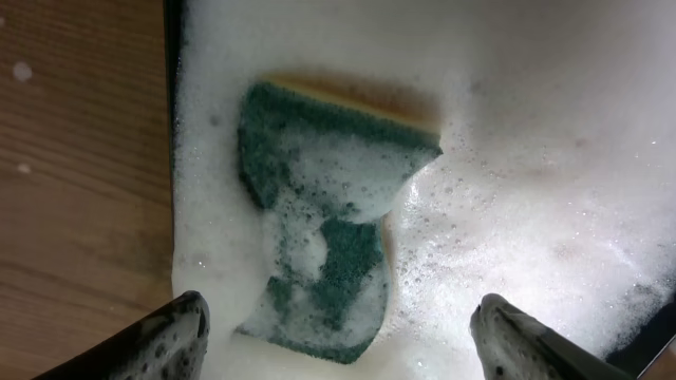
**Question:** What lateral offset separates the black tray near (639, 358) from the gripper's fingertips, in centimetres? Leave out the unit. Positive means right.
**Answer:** +16.1

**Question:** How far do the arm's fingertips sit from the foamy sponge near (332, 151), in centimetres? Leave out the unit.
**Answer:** 6.8

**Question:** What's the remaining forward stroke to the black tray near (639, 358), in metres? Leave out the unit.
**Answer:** 0.054

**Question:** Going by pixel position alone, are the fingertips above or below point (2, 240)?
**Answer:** below

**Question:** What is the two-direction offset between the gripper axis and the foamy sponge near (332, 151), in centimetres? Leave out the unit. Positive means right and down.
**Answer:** (-0.3, -2.4)

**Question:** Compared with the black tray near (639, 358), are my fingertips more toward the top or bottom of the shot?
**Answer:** top

